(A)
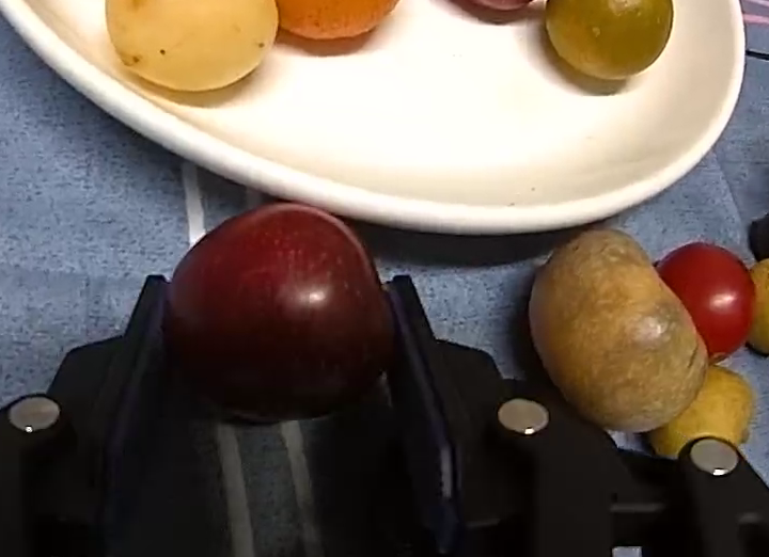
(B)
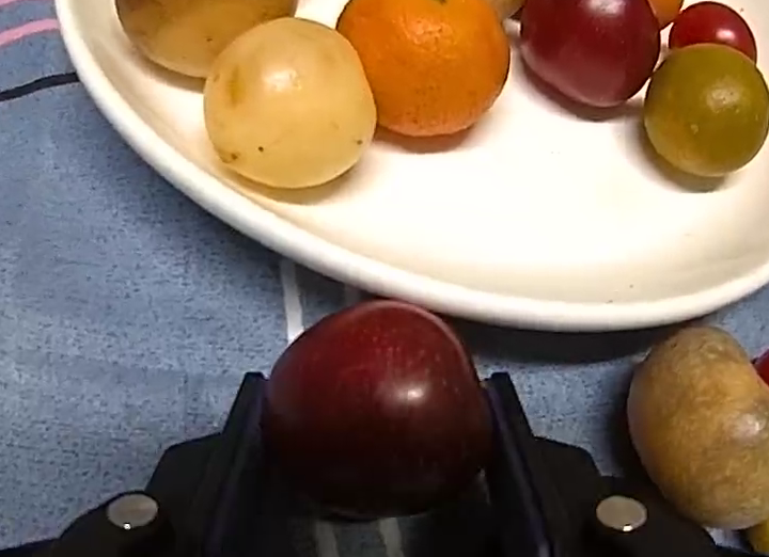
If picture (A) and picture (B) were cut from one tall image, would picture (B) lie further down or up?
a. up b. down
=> a. up
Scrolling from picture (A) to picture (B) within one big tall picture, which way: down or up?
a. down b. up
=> b. up
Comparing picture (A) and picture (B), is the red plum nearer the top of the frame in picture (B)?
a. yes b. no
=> b. no
